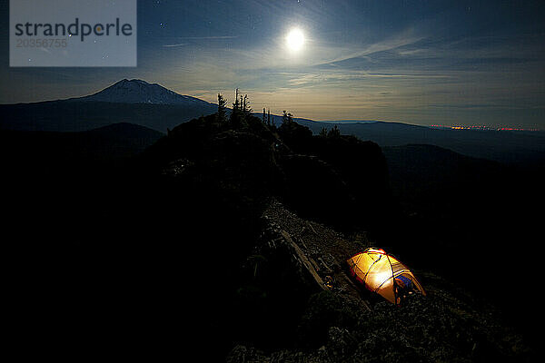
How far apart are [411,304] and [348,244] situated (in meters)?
8.48

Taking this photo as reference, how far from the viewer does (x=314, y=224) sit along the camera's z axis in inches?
622

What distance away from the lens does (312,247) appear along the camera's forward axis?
40.3 ft

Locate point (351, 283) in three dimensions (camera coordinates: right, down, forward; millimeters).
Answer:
(3781, 4861, 10539)

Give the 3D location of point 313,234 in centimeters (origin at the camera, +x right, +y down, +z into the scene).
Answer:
(261, 335, 1398)

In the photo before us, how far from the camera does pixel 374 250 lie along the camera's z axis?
12.8 meters

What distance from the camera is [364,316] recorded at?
6488 mm

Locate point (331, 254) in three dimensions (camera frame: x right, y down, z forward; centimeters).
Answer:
(348, 428, 1298)

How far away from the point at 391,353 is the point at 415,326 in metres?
1.46

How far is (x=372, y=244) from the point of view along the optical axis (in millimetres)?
17484

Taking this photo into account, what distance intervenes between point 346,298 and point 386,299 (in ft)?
9.49

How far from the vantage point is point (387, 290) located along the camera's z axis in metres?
10.6

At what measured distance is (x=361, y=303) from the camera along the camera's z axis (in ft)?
29.6

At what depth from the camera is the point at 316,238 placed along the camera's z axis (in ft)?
45.4

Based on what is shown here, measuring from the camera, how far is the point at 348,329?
615cm

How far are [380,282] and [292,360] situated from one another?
22.7 feet

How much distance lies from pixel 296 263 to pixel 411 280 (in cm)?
727

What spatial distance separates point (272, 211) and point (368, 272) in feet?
20.8
